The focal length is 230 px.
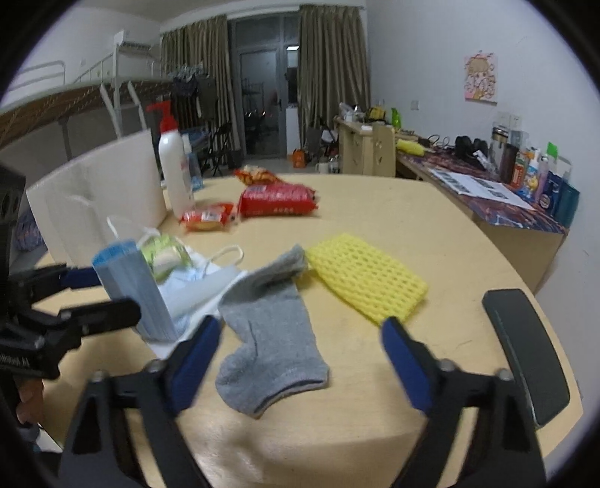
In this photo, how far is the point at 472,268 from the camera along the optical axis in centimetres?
23.1

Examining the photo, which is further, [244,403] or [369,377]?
[369,377]

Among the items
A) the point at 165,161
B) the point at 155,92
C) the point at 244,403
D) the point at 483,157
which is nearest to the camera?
the point at 244,403

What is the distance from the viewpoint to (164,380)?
6.3 centimetres

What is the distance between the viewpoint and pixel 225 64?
7.985ft

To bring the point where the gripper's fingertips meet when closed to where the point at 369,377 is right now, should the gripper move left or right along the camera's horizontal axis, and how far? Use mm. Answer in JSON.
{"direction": "right", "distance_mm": 48}

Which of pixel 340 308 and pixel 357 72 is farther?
pixel 357 72

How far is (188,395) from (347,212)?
1.052ft

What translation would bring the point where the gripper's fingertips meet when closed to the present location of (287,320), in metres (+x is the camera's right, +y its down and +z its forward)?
(-0.011, 0.016, 0.051)

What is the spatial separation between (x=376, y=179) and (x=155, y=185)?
43.9 centimetres

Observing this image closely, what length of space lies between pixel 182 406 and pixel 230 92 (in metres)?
3.83

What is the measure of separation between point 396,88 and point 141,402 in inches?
105.40

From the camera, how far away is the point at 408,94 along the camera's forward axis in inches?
60.00

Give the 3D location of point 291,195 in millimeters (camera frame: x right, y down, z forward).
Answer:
(-13, -85, 316)

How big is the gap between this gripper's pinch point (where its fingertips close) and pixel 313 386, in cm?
5.0

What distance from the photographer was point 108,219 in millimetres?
197

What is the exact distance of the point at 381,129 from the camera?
796mm

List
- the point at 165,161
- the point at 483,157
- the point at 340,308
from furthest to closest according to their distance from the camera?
1. the point at 483,157
2. the point at 165,161
3. the point at 340,308

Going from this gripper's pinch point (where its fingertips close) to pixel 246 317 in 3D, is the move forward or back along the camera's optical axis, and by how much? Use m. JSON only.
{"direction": "forward", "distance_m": 0.040}

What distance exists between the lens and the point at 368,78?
250.8 centimetres

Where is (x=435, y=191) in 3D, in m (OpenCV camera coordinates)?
(0.303, -0.144, 0.437)

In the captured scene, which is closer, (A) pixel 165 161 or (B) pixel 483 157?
(A) pixel 165 161

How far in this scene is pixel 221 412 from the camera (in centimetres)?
12.1

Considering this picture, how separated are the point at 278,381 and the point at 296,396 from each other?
17mm

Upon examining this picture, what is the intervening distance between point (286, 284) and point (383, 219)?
0.20 m

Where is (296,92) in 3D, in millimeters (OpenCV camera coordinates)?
(-64, -2504, 2901)

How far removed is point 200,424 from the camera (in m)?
0.11
